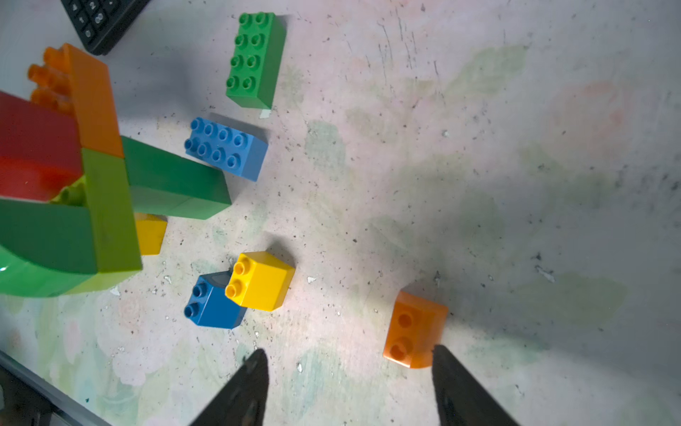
Input: Does the spot at (564,85) fall at a range of less than 0.34 m from the camera?
A: Yes
B: No
Output: A
Input: Estimate depth: the spot at (218,402).
A: 0.069 m
B: 0.135 m
Output: A
Input: Which of the spot at (280,18) or the calculator at (100,22) is the shorter distance from the camera?
A: the spot at (280,18)
B: the calculator at (100,22)
Output: A
Input: What's the z-distance of the spot at (319,124) from the camera?
A: 0.091 m
B: 0.043 m
C: 0.021 m
D: 0.193 m
Output: D
